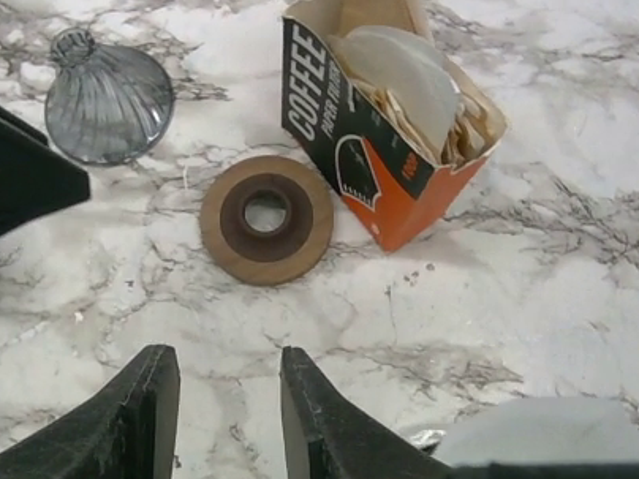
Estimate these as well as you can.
the dripper L/R of the gripper - Left
forward gap from the gripper tips along the tool axis to the dripper - 364 millimeters
